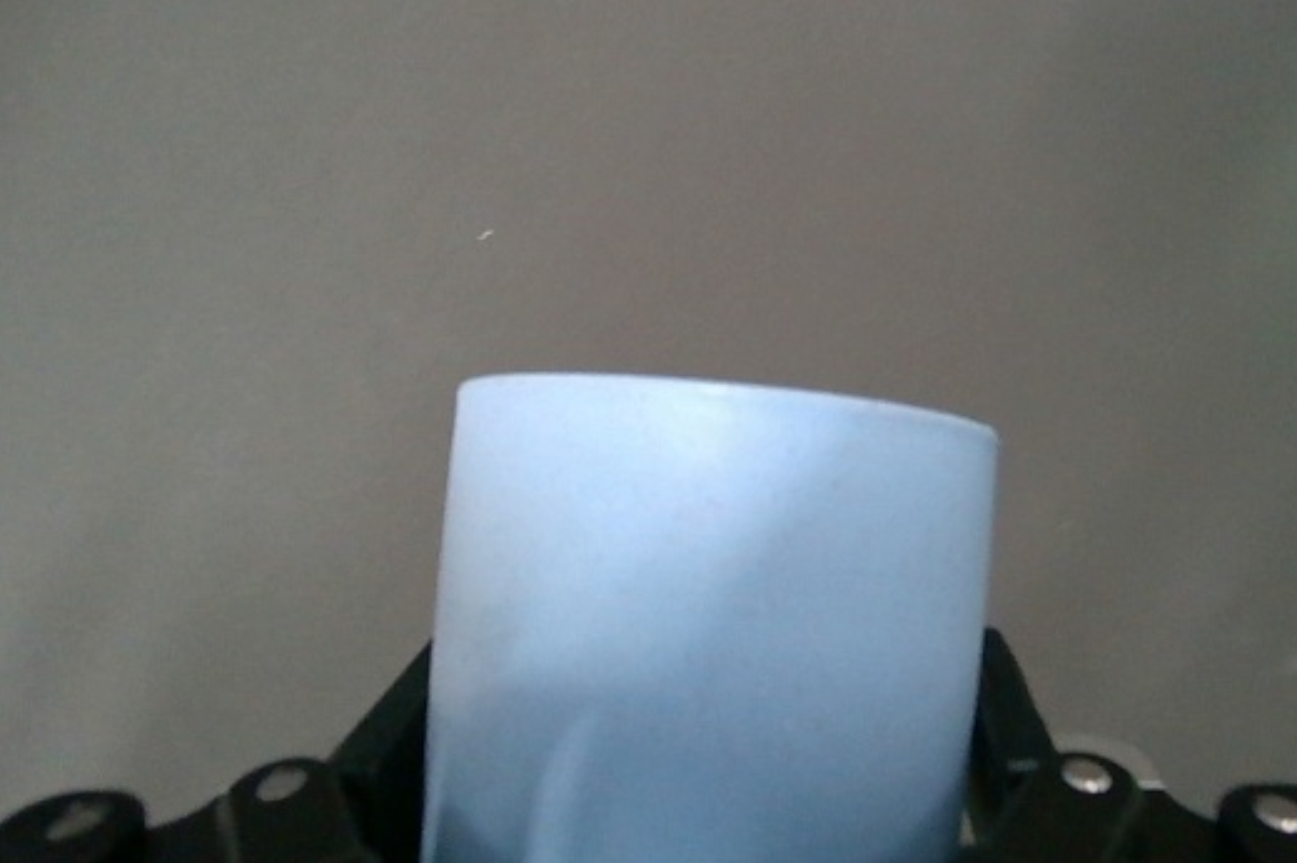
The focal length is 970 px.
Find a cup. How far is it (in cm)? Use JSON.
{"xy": [712, 589], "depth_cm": 10.6}
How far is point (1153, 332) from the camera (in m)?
0.52
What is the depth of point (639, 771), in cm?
10.7
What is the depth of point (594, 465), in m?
0.11
